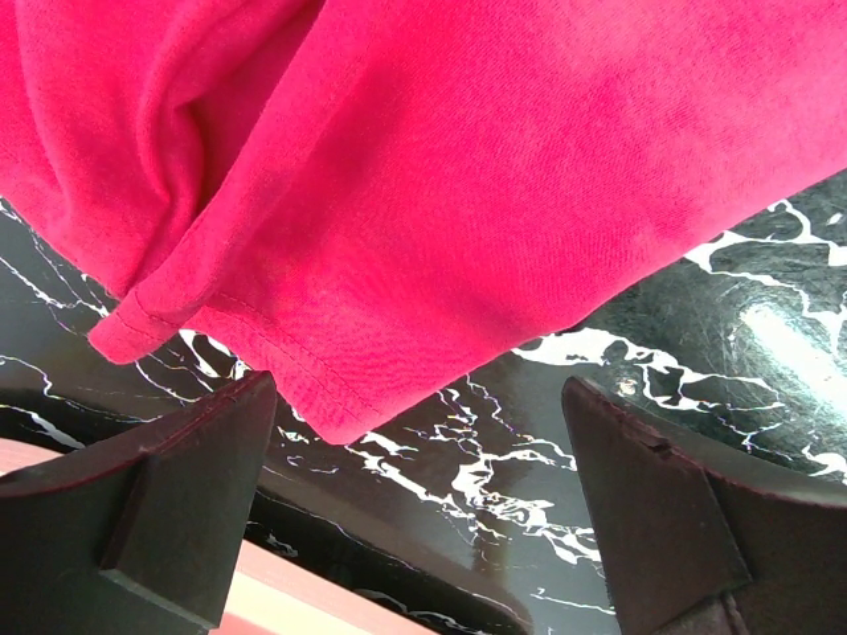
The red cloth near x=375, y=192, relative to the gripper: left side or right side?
left

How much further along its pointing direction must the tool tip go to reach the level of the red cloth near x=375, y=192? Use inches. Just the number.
0.9

